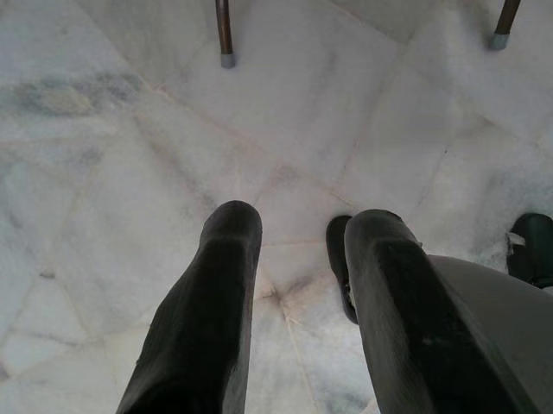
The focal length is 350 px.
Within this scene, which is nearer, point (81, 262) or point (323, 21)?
point (323, 21)

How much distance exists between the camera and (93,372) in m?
0.668

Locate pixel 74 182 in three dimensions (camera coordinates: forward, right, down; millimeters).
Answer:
(651, -378, -50)

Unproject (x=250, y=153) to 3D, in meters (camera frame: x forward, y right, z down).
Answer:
(0.618, -0.047, -0.099)

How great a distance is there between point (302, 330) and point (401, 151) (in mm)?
363

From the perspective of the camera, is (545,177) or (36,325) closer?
(545,177)

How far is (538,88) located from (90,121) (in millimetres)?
791

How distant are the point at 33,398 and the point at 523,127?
40.73 inches

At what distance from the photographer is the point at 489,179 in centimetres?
58.9

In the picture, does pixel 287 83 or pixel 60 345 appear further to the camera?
pixel 60 345

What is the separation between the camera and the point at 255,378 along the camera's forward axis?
643 millimetres

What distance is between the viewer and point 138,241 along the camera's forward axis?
0.644 metres

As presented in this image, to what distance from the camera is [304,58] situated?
0.603 m

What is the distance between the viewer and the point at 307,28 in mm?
601

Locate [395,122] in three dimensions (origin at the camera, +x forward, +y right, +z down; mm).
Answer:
(597, 205, -150)

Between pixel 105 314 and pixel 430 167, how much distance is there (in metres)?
0.652

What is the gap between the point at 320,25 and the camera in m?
0.599

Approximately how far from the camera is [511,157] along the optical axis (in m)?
0.585

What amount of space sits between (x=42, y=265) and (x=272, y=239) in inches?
17.58

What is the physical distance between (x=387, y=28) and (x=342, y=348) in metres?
0.568

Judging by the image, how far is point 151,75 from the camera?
626mm
